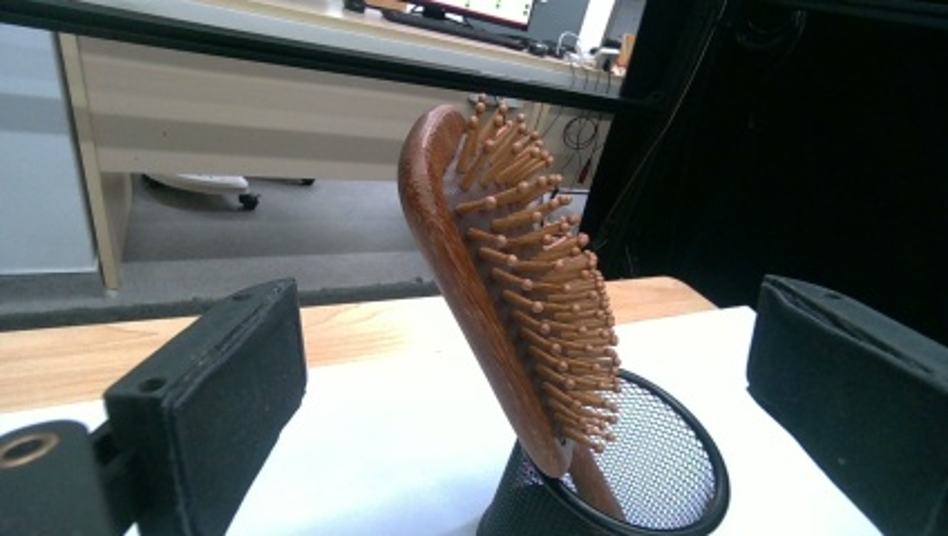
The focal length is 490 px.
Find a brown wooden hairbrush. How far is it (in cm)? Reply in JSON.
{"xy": [517, 278], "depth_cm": 13.2}
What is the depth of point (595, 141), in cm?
167.2
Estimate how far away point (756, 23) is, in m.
1.224
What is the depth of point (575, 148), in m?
1.668
